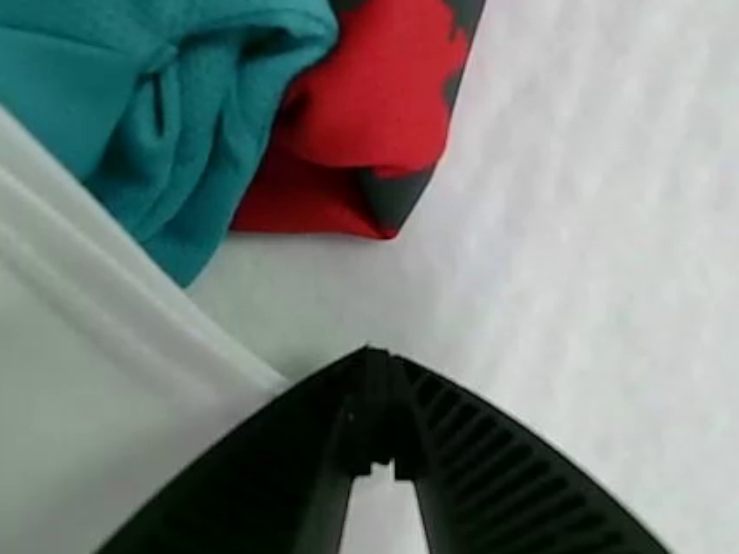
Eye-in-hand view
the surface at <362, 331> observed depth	15.1 cm
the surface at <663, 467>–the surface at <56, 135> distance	13.1 cm
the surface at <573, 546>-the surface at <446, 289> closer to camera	the surface at <573, 546>
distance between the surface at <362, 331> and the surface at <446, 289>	1.8 cm
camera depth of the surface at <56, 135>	10.3 cm
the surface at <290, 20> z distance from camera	10.1 cm
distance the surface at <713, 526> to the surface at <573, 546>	10.0 cm
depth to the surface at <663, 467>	16.4 cm
